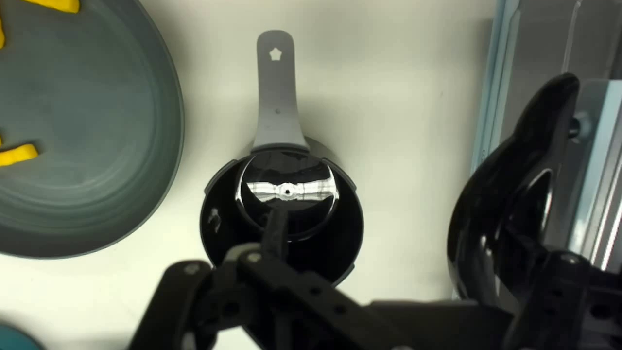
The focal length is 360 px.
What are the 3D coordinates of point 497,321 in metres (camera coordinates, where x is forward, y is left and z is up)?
(0.089, -0.046, -0.036)

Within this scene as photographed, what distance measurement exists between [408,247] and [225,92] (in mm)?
223

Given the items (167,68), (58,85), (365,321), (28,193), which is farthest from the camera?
(28,193)

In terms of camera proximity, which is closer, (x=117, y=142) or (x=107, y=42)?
(x=107, y=42)

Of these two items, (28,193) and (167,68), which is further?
(28,193)

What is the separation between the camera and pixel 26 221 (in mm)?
315

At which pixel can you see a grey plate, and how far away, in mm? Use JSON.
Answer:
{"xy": [97, 97], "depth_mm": 293}

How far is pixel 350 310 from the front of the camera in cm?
8.5

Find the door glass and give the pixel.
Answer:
[544, 43]

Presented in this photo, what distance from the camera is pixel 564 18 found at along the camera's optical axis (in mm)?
208

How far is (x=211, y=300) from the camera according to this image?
0.351ft

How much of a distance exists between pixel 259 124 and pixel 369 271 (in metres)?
0.199

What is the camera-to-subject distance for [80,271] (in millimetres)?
346

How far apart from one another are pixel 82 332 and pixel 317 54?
36.3 cm

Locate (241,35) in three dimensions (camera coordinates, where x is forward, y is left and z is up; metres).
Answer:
(0.286, 0.057, 0.113)

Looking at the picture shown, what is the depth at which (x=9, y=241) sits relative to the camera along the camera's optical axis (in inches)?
11.99

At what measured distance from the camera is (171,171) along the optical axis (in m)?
0.282

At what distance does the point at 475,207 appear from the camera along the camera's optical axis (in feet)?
0.500

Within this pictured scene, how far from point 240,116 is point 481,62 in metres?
0.207

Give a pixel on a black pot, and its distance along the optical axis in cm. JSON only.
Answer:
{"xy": [340, 243], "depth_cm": 28.7}
